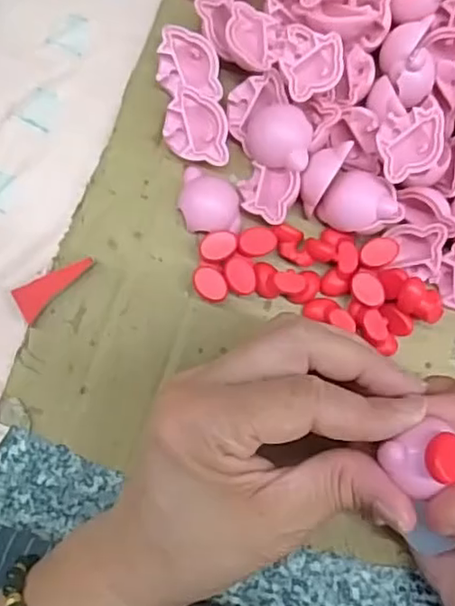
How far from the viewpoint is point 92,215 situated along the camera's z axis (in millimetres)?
291

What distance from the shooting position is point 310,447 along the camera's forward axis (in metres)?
0.229

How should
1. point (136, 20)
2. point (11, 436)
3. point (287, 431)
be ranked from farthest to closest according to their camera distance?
1. point (136, 20)
2. point (11, 436)
3. point (287, 431)

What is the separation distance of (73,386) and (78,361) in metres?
0.012

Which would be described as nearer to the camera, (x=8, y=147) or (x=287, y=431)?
(x=287, y=431)

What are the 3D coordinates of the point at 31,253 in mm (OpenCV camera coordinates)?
(-91, -23, 289)

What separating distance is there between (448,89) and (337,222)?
0.082m

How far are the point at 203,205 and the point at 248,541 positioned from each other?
0.149 m

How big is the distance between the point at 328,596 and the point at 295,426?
0.395 feet

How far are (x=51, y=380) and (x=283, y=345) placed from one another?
4.52 inches

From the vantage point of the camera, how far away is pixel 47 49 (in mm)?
309

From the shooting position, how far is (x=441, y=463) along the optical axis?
0.196 m

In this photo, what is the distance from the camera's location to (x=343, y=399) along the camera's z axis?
0.208 meters

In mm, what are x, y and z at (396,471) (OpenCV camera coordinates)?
(56, 56, 207)

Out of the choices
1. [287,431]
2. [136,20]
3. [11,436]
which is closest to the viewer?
[287,431]

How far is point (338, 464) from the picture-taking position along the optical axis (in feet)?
0.708

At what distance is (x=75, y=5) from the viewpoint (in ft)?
1.031

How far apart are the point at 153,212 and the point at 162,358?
0.068 metres

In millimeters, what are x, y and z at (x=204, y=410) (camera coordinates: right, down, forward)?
(-8, 35, 202)

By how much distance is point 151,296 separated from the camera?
0.288 m

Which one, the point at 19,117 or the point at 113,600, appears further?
the point at 19,117

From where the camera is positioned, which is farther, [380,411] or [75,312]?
[75,312]

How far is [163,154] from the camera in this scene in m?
0.296
